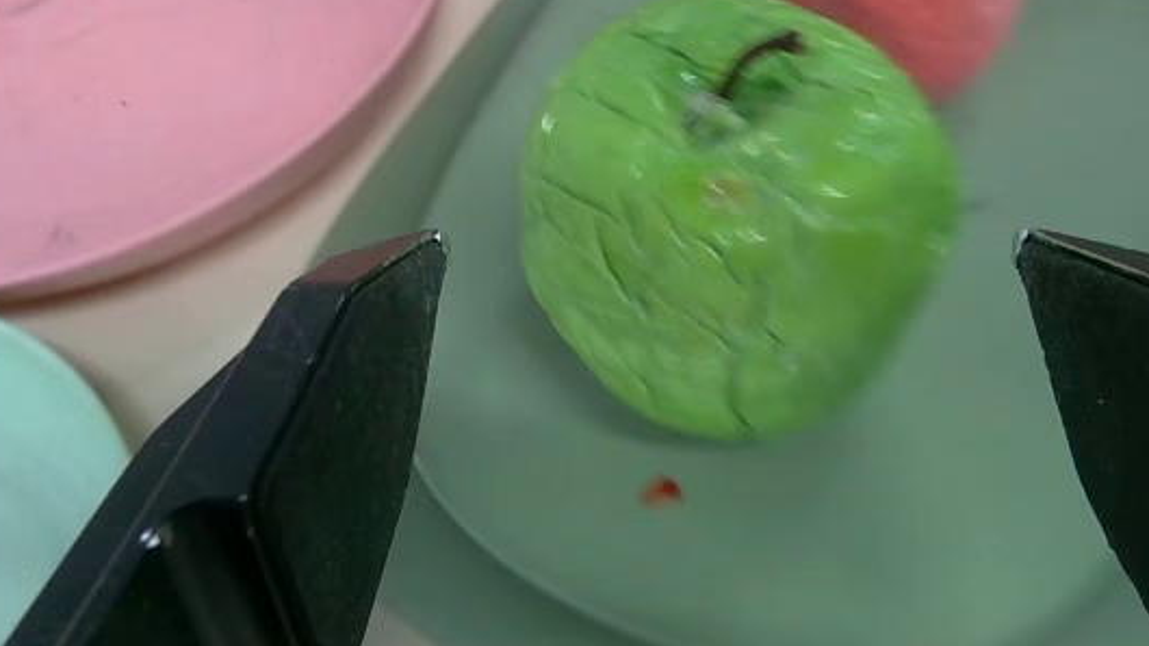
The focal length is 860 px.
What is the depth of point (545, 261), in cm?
14.0
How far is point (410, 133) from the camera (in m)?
0.217
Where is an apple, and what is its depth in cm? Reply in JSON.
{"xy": [738, 181], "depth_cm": 12.1}
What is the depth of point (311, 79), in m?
0.231
